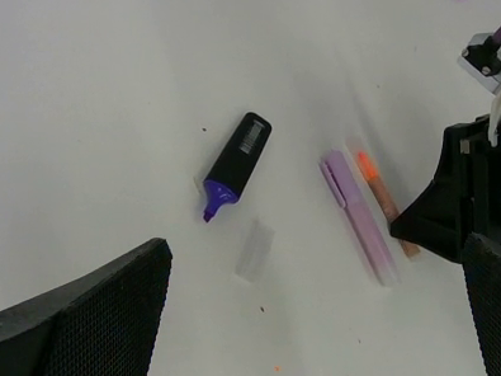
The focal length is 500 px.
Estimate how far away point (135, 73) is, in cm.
35.5
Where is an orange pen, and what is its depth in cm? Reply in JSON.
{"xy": [367, 167], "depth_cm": 43.4}
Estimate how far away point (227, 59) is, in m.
0.40
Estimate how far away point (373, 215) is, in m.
0.42
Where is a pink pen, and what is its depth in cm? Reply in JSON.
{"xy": [335, 169], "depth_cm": 40.1}
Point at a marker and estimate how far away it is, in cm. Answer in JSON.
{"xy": [231, 170], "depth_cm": 35.0}
